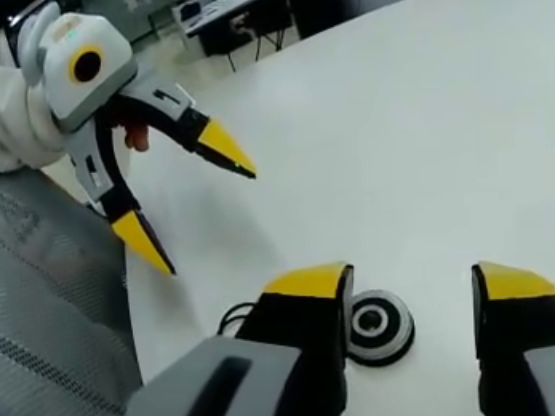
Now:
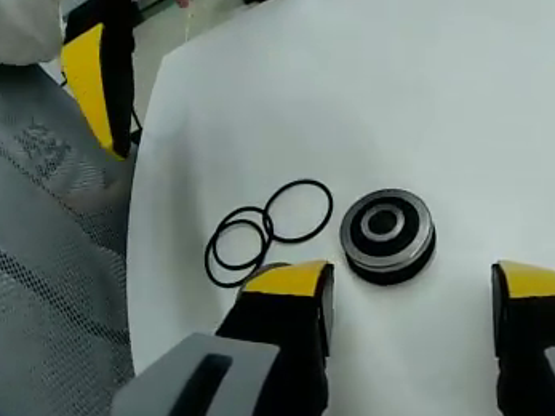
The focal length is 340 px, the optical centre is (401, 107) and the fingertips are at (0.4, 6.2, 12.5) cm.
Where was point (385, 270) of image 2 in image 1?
[375, 358]
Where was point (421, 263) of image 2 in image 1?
[405, 348]
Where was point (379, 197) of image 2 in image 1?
[366, 298]
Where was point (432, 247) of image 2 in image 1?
[413, 333]
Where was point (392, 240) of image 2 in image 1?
[379, 336]
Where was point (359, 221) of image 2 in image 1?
[350, 318]
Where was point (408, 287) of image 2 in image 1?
[395, 365]
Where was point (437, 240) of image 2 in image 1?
[416, 327]
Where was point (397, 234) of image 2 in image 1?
[383, 330]
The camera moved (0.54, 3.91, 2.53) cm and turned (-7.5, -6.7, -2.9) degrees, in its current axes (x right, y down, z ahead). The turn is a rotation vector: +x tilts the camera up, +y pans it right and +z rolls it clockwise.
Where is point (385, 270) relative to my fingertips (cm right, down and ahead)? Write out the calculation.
In image 1: (375, 358)
Lens distortion: too large to triangulate
Depth ≈ 12.6 cm
Right of the camera ≈ -0.6 cm
Down from the camera ≈ 6.6 cm
Offset = (right, down, depth) - fingertips = (-0.6, 6.6, 12.6) - (0.4, 6.2, 12.5) = (-1.0, 0.4, 0.1) cm
Between the fingers? yes
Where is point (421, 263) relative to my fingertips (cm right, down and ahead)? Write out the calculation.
In image 1: (405, 348)
Lens distortion: too large to triangulate
Depth ≈ 13.3 cm
Right of the camera ≈ 0.8 cm
Down from the camera ≈ 6.6 cm
Offset = (right, down, depth) - fingertips = (0.8, 6.6, 13.3) - (0.4, 6.2, 12.5) = (0.4, 0.4, 0.8) cm
Between the fingers? maybe
